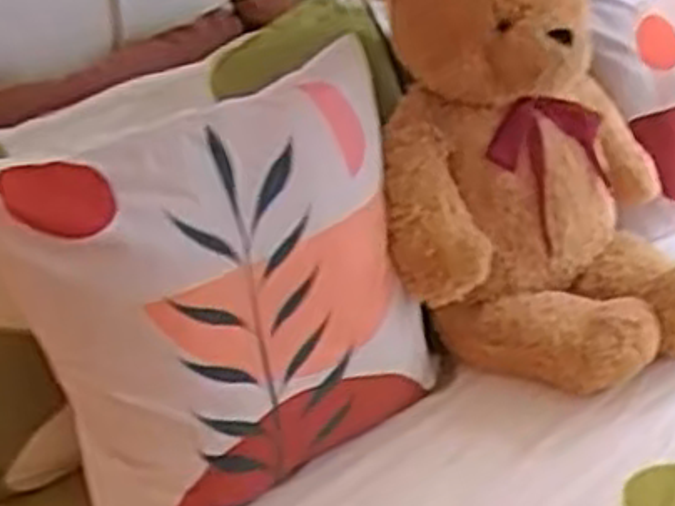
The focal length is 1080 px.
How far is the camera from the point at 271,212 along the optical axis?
3.442 ft

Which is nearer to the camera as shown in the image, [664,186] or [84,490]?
[84,490]

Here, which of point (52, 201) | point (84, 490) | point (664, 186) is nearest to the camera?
point (52, 201)

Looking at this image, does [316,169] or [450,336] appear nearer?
[316,169]

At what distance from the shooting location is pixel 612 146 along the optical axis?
130.7 centimetres

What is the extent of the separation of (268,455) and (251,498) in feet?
0.172

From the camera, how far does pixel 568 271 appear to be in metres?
1.244

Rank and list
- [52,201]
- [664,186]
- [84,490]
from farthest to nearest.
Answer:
[664,186] > [84,490] > [52,201]

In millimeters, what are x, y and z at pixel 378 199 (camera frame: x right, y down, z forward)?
(43, -55, 1123)

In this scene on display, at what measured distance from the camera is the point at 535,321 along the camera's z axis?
1.182 m

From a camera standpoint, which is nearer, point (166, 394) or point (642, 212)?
point (166, 394)

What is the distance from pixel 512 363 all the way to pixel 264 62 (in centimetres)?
43.9

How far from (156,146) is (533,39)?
0.383m

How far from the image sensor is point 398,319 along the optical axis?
1149mm

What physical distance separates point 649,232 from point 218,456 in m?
0.687

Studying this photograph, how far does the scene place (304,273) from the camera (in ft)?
3.465

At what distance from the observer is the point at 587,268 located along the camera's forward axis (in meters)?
1.265

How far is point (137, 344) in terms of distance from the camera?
1.030 m

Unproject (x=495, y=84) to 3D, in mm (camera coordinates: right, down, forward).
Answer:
(163, -175, 1119)

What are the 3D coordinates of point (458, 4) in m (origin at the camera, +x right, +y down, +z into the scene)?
(0.123, -0.253, 1.106)

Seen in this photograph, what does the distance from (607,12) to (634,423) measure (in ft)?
1.706

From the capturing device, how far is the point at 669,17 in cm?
135.2

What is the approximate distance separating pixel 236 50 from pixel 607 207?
468mm
